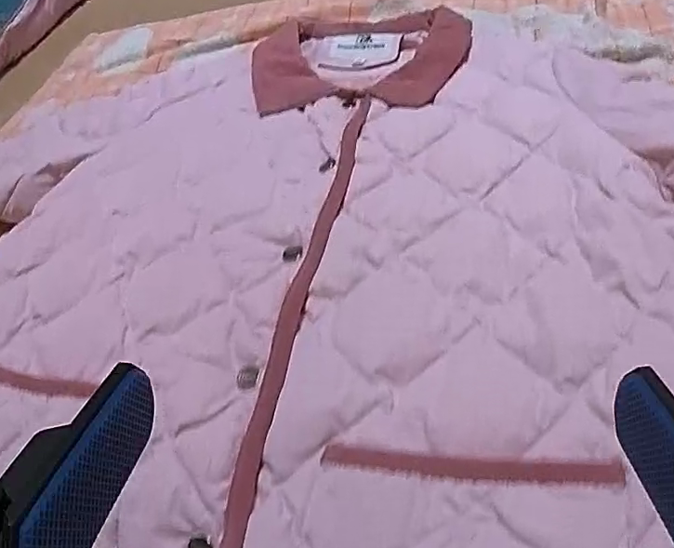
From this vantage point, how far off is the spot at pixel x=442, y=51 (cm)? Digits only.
52
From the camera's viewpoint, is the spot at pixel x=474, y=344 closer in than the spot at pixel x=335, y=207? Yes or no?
Yes
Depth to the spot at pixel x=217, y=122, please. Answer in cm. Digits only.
52
